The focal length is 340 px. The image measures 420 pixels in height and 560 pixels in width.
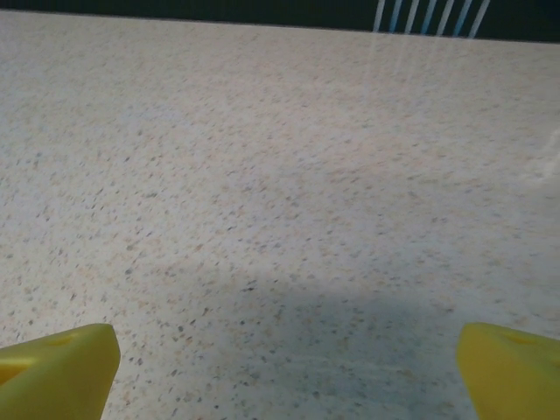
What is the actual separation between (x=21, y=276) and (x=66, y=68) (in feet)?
0.821

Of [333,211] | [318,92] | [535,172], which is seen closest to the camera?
[333,211]

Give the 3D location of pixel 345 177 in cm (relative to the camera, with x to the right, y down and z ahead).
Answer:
(4.7, -2.7, 25.4)

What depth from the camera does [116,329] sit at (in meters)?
0.182

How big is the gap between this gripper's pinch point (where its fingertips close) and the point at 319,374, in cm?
9.0

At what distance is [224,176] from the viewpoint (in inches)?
10.02

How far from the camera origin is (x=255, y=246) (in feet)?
0.708

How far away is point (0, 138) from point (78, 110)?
0.209 ft

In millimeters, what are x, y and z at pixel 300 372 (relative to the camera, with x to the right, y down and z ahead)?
(10, 79, 169)

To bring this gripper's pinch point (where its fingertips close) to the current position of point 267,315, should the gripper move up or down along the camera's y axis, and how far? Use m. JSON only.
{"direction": "down", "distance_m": 0.021}

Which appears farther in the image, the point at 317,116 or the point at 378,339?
the point at 317,116

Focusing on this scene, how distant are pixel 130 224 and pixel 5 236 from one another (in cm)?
7.9

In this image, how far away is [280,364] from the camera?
172 mm

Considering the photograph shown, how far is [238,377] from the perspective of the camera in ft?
0.551

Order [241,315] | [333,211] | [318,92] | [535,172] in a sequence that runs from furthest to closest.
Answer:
[318,92]
[535,172]
[333,211]
[241,315]

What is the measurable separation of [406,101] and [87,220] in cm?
28.3

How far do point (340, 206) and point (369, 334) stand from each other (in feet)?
0.290

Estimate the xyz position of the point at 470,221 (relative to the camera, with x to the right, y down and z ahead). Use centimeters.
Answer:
(12.7, 0.6, 22.9)

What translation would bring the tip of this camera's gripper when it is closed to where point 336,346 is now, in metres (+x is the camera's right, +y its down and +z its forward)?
(0.027, 0.034, 0.084)

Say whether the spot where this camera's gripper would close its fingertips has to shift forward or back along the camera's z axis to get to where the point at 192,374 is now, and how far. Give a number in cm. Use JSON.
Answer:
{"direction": "forward", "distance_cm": 7.6}

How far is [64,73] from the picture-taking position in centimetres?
34.7

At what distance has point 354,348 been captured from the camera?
0.177m

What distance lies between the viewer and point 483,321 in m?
0.186

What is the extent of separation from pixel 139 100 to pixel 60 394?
0.970ft

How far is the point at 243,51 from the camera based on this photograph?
37.5 cm

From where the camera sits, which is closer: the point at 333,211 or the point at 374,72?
the point at 333,211

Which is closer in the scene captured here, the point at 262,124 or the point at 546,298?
the point at 546,298
